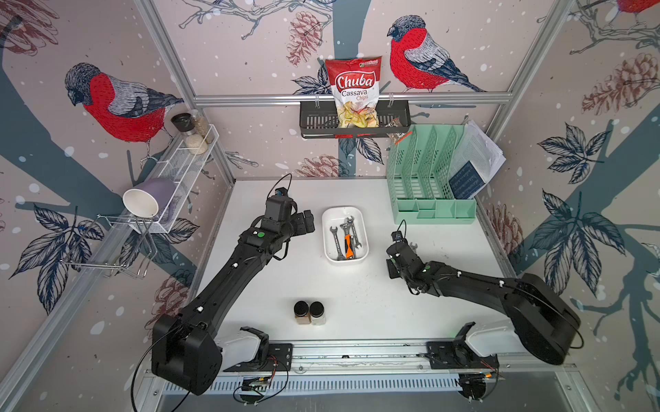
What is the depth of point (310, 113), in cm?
96.2
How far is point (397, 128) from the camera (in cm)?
91.7
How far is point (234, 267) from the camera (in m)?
0.495
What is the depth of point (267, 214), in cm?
61.2
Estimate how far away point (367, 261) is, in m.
0.950
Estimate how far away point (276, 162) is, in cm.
122.3
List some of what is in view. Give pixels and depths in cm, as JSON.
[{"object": "long silver combination wrench", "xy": [341, 256], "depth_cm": 96.0}, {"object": "white plastic storage box", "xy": [333, 216], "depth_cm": 106.2}, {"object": "black wire hanging basket", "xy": [318, 119], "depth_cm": 96.4}, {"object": "white spice jar black lid", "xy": [317, 316], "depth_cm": 74.0}, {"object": "orange handled adjustable wrench", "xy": [348, 244], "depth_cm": 97.9}, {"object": "dark blue notebook", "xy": [467, 180], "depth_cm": 104.1}]
